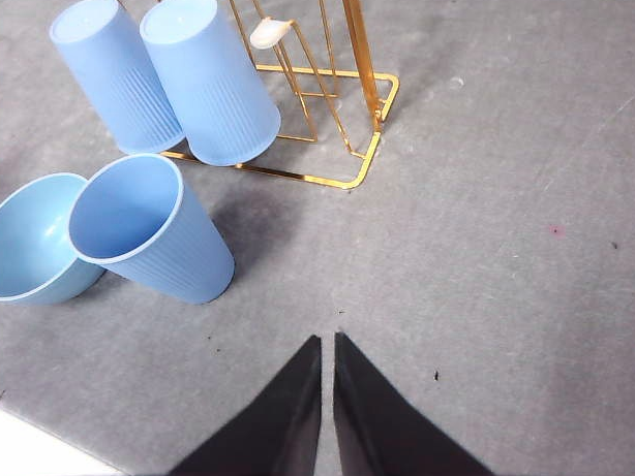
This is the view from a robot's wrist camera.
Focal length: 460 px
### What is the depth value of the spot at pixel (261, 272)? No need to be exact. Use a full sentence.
Seen from the camera, the spot at pixel (261, 272) lies at a depth of 0.38 m.

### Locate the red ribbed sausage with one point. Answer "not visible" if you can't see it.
not visible

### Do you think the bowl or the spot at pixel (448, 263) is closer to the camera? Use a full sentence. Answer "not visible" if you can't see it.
For the bowl versus the spot at pixel (448, 263), closer to the camera is the spot at pixel (448, 263).

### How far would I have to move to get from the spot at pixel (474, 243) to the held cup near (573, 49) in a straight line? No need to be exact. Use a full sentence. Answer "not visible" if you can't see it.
not visible

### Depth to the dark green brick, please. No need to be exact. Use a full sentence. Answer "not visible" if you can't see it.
not visible

